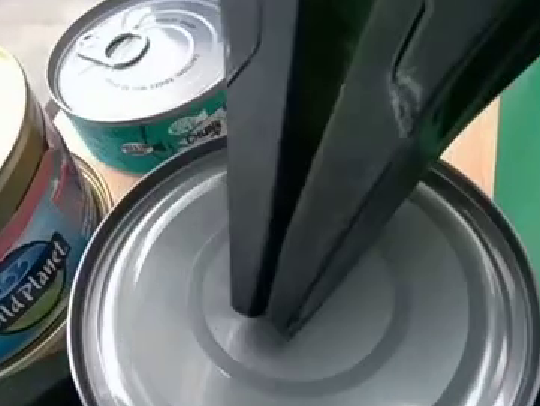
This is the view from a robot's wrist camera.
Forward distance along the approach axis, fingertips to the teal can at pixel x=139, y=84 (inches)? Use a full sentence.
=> Measured along the approach axis, the fingertips are short of the teal can at pixel x=139, y=84 by 4.0 inches.
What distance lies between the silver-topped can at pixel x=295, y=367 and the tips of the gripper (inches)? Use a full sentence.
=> The silver-topped can at pixel x=295, y=367 is located 1.2 inches from the end effector's fingertips.
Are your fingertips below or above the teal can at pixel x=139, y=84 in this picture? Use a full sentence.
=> In the picture, the fingertips are below the teal can at pixel x=139, y=84.
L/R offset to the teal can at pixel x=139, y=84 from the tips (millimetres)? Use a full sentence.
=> Seen from the wrist camera, the teal can at pixel x=139, y=84 is offset from the fingertips by 55 millimetres to the left.
